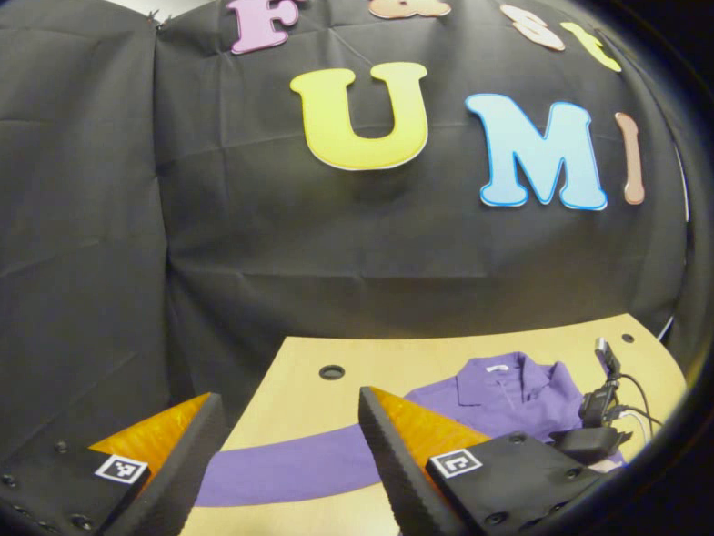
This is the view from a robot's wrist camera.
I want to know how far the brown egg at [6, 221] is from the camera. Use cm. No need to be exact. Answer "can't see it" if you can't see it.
can't see it

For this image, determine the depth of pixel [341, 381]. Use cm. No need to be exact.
~61 cm

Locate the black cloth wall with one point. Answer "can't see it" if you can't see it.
[341, 248]

